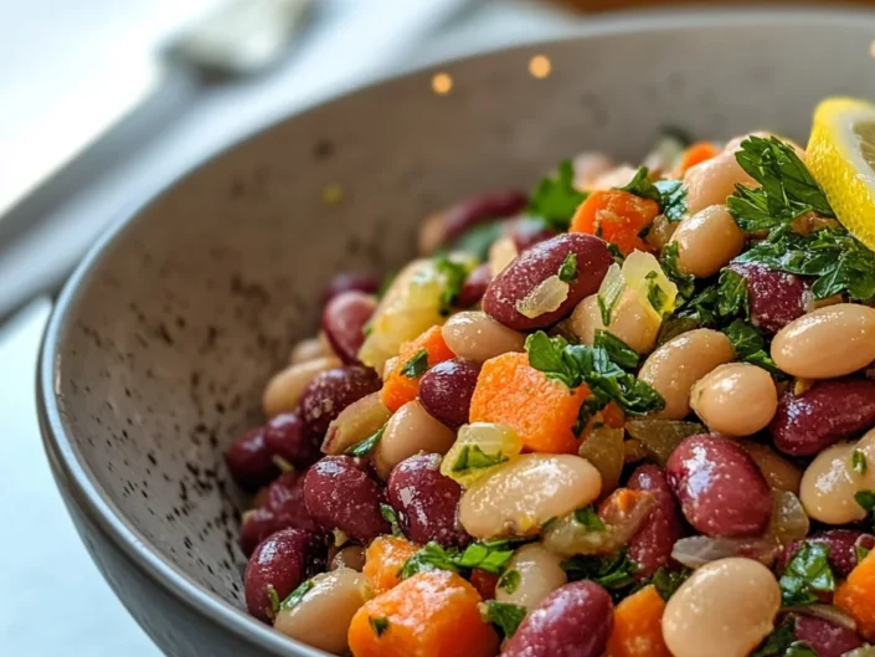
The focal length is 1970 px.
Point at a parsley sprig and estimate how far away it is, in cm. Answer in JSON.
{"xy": [595, 373], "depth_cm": 23.7}
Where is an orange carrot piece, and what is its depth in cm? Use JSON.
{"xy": [531, 405], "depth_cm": 23.6}
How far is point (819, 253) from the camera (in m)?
0.242
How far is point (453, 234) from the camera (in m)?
0.319
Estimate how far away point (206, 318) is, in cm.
29.4
